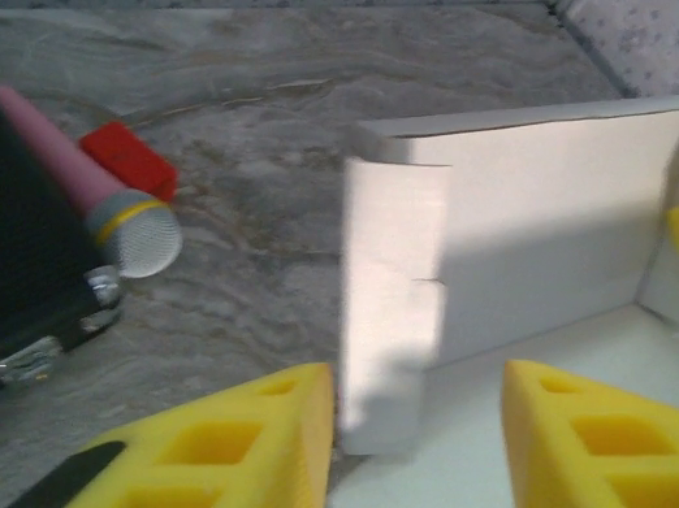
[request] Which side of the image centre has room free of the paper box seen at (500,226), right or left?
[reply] left
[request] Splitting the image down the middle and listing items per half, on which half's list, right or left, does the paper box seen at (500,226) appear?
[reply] right
